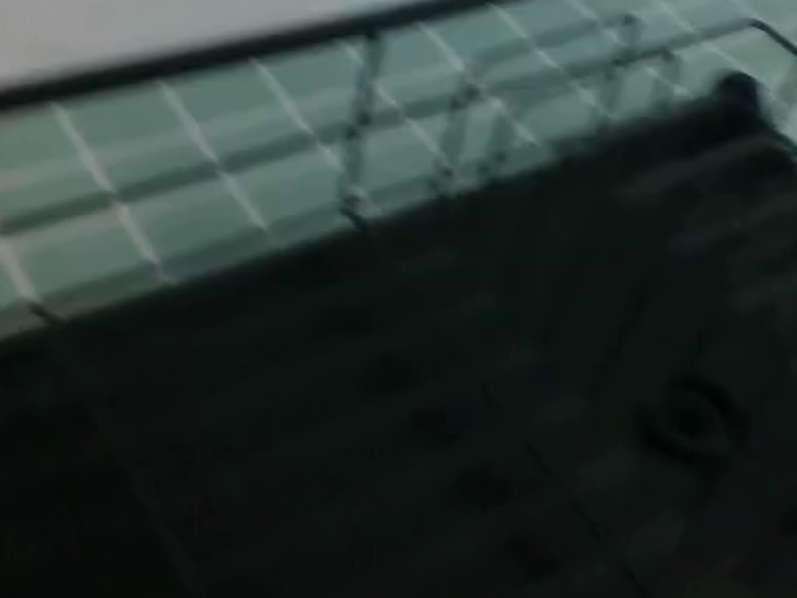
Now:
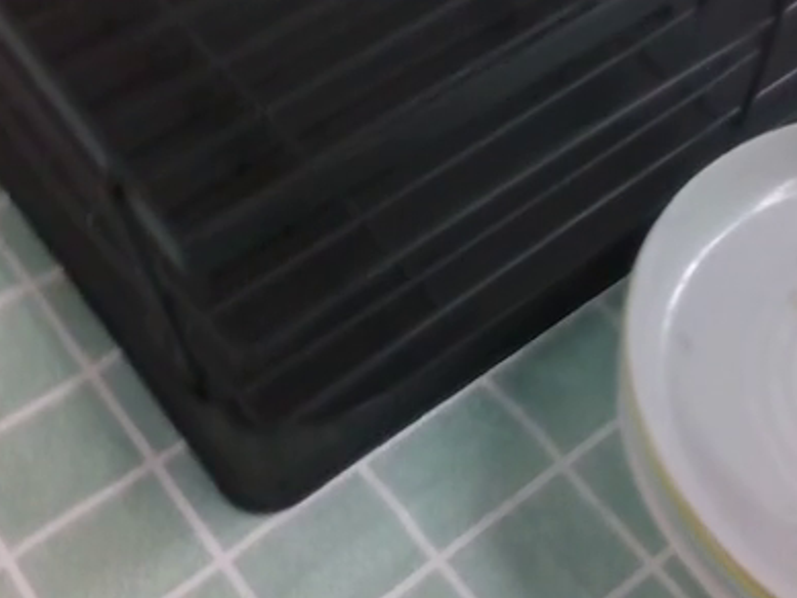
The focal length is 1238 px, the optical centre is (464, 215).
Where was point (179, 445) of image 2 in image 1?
out of view
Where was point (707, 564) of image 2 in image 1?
out of view
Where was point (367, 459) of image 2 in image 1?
out of view
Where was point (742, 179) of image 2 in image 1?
out of view
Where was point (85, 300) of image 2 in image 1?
out of view
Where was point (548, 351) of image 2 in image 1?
out of view
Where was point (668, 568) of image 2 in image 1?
out of view
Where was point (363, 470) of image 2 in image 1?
out of view
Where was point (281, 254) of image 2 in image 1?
out of view
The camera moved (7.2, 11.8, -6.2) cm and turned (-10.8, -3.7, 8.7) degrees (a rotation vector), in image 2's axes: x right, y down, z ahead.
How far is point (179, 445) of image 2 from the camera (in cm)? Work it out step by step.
Match in image 1: out of view, so can't triangulate
Depth by eye ≈ 36.9 cm
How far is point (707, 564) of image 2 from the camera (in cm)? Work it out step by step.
Match in image 1: out of view, so can't triangulate
Depth by eye ≈ 31.0 cm
